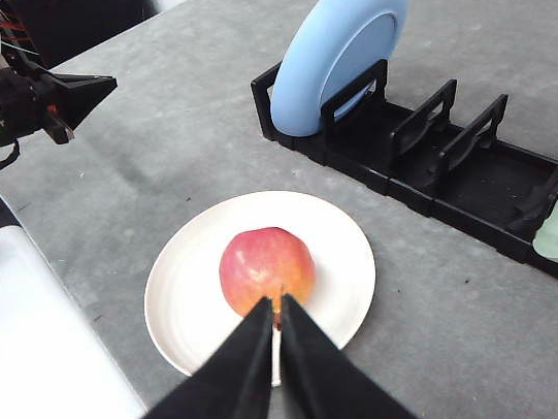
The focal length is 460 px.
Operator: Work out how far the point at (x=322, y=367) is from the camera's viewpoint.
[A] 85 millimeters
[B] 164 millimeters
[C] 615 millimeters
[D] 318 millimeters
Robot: A
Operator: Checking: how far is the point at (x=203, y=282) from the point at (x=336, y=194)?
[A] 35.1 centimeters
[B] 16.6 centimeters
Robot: B
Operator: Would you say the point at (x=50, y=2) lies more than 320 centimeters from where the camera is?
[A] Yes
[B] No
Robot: B
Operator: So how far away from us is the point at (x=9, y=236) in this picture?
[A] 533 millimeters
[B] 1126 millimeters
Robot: A
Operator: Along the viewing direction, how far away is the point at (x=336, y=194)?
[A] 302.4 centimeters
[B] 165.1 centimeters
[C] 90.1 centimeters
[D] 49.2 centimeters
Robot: D
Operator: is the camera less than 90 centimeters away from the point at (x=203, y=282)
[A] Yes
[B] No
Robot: A
